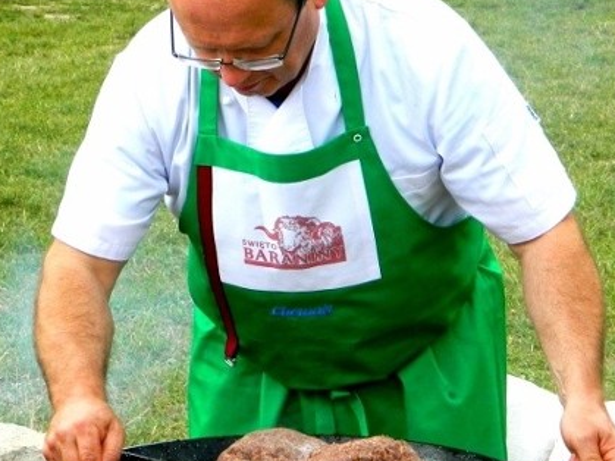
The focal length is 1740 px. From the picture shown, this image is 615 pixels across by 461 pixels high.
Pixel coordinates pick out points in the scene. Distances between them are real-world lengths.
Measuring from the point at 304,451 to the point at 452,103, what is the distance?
0.64 m

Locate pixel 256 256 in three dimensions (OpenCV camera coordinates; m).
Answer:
(-0.09, 0.05, 3.07)

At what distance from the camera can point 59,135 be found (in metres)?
9.63

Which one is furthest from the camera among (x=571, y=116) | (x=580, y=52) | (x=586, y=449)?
(x=580, y=52)

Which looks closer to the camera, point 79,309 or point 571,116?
point 79,309

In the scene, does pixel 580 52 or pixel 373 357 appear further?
pixel 580 52

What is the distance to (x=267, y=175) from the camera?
3009mm

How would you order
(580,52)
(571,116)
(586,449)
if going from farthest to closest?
(580,52), (571,116), (586,449)

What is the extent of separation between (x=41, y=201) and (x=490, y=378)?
17.2 feet

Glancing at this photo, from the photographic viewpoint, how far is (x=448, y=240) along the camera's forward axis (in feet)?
10.4

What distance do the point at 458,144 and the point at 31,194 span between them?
18.5ft

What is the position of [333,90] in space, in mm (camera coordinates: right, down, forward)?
(45, -241, 3007)

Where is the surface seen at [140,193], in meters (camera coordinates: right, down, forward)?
(-0.29, -0.07, 3.06)

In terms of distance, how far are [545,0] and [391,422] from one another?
11.2 metres

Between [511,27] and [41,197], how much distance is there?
5546 millimetres

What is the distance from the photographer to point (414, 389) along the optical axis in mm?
3243

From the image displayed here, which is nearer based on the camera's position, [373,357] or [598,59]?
[373,357]

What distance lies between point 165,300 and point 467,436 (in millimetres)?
3938

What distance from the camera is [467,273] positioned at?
3257 millimetres

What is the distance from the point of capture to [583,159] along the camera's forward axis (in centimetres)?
935

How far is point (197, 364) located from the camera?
3.41m

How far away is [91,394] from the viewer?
2895mm

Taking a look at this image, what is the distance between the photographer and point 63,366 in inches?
116
